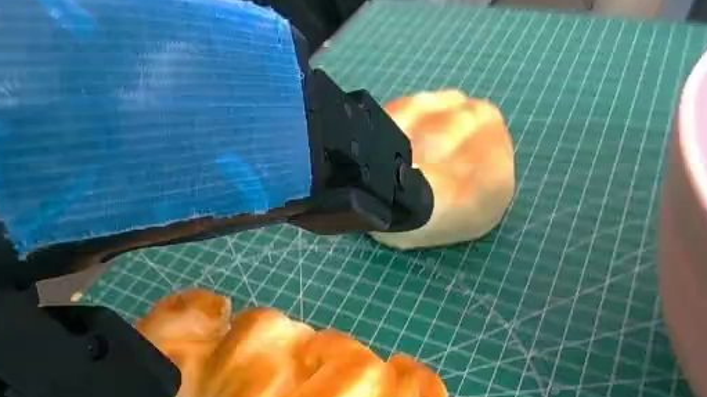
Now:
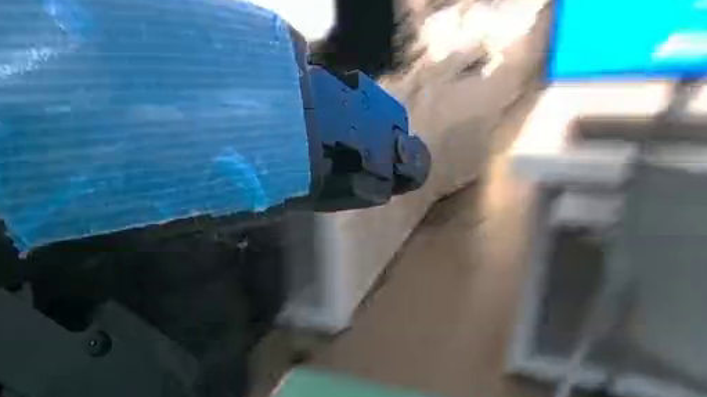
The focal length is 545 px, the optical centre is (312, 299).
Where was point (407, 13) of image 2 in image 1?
out of view
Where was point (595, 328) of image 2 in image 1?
out of view
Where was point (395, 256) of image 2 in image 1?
out of view
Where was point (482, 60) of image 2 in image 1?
out of view
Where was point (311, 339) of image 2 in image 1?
hidden
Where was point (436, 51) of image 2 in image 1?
out of view
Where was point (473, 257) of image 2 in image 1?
out of view
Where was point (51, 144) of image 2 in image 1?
on the gripper
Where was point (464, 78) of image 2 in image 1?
out of view
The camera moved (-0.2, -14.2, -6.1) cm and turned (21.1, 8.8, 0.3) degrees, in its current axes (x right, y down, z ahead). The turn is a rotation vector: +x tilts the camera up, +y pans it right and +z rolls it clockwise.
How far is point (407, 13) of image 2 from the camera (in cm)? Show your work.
Same point in image 1: out of view, so can't triangulate
Estimated depth: about 161.7 cm
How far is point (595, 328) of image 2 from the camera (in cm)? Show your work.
Same point in image 1: out of view, so can't triangulate
Estimated depth: about 101.4 cm
